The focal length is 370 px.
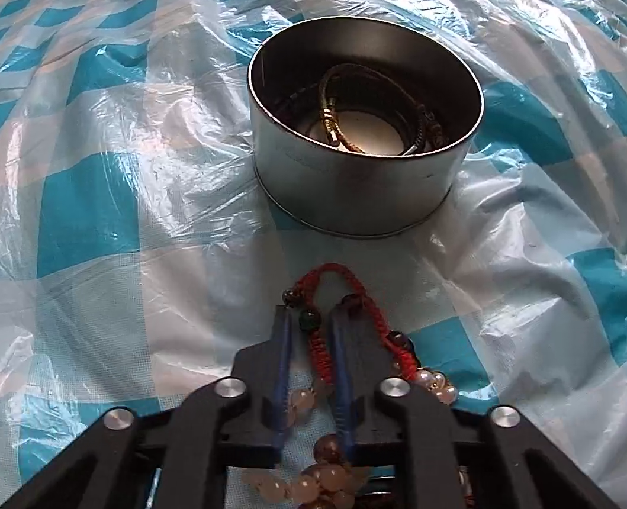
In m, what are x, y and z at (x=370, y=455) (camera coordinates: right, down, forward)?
(0.012, 0.042, 0.067)

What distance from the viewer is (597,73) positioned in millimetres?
176

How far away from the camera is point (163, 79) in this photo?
18.0cm

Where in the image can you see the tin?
(360, 148)

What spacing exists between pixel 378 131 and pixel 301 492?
158 millimetres

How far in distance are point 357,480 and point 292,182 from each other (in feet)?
0.342

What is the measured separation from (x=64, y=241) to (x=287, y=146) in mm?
105

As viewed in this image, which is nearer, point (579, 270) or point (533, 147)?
point (579, 270)

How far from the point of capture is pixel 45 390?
0.327ft

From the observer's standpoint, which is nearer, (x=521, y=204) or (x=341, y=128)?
(x=521, y=204)

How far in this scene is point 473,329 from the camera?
12.5 centimetres

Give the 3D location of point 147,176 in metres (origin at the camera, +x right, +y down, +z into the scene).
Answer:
(-0.075, -0.035, 0.150)

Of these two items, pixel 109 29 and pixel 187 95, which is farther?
pixel 109 29

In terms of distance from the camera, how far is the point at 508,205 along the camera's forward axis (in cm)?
15.0

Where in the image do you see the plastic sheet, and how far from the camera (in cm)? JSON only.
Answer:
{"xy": [71, 208], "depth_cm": 13.8}

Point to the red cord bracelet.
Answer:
(336, 279)

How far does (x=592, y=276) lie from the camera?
0.395ft

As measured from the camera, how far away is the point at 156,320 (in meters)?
0.121

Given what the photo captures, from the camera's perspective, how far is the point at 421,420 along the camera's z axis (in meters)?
0.068

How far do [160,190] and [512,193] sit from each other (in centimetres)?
16.1
